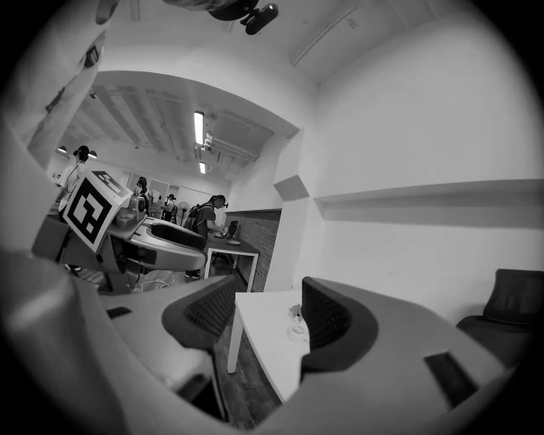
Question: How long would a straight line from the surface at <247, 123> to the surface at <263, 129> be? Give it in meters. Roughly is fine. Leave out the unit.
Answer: 0.4

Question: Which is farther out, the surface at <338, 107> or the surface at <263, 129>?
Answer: surface at <263, 129>

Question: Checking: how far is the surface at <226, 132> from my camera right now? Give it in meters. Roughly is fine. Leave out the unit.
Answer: 2.9

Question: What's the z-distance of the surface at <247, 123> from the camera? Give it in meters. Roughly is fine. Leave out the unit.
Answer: 2.4

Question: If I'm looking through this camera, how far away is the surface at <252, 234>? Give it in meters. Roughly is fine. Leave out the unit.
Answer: 2.7

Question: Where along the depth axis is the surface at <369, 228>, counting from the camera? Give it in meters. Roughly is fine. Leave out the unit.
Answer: 0.7

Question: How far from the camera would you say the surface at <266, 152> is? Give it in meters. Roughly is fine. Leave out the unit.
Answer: 2.8

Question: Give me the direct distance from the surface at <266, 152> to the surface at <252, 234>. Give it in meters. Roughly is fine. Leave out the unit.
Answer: 1.9

